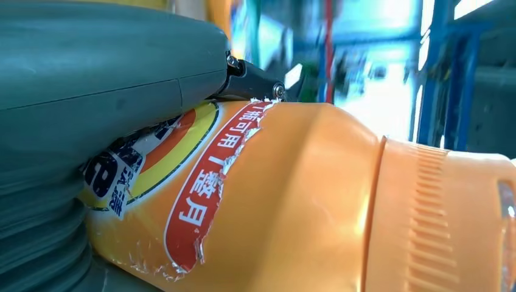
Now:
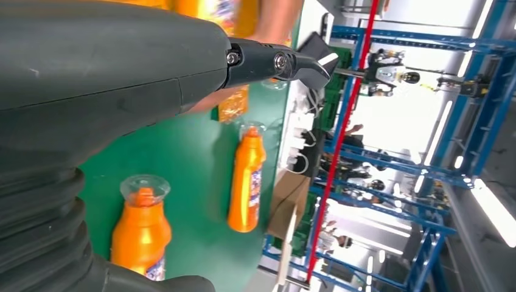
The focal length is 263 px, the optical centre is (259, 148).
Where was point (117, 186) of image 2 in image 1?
hidden
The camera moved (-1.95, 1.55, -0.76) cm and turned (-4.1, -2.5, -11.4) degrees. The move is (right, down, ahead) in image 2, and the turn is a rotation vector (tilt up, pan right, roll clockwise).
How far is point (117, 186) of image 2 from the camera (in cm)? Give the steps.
Match in image 1: hidden, so can't triangulate
Depth by eye ≈ 33.6 cm
